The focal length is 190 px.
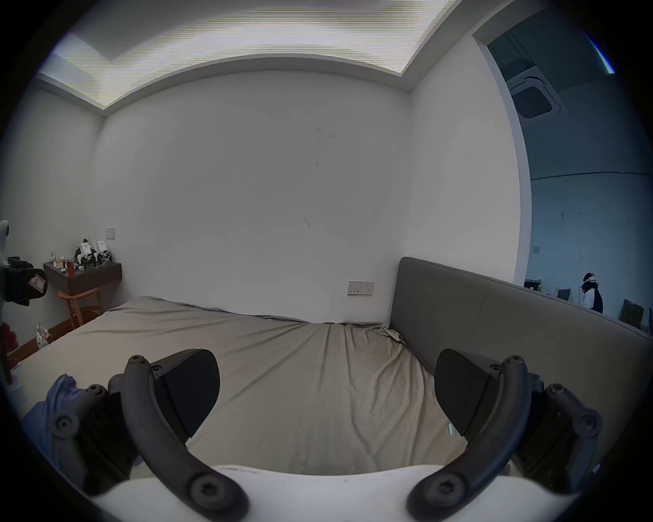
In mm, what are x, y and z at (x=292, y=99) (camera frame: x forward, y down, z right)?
(1035, -1143, -237)

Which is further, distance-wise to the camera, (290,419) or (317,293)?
(317,293)

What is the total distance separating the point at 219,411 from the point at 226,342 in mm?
447

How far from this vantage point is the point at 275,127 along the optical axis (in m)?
1.064

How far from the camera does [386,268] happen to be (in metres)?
1.283

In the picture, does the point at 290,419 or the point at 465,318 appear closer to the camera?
the point at 290,419

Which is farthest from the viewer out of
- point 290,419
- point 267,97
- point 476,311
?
point 267,97

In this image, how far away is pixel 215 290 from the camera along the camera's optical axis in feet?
3.865

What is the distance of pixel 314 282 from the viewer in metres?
1.245

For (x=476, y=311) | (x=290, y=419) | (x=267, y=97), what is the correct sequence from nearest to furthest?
(x=290, y=419) → (x=476, y=311) → (x=267, y=97)

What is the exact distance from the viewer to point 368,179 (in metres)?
1.184

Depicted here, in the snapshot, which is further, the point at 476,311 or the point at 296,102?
the point at 296,102

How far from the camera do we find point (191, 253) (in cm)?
112.3

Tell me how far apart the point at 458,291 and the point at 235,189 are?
1345 mm

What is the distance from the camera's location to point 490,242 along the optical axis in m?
0.595

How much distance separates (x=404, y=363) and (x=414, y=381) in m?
0.145

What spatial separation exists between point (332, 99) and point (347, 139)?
35.9cm

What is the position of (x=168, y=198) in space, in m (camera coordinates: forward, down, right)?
(1.042, -0.452, -1.132)

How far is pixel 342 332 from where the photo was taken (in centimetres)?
117.0

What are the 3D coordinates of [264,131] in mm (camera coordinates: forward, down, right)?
(1060, -871, -413)

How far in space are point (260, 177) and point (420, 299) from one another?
47.15 inches

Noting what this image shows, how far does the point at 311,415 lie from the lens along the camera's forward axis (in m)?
0.516

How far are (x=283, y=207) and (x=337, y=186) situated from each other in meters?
0.364
